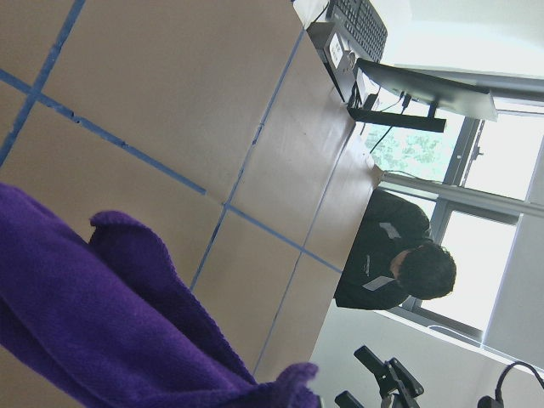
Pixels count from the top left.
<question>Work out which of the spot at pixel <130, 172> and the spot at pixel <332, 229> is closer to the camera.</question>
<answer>The spot at pixel <130, 172> is closest.</answer>
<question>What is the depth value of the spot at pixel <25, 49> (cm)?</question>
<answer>40.2 centimetres or so.</answer>
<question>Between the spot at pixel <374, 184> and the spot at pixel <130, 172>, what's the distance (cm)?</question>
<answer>roughly 110.8 centimetres</answer>
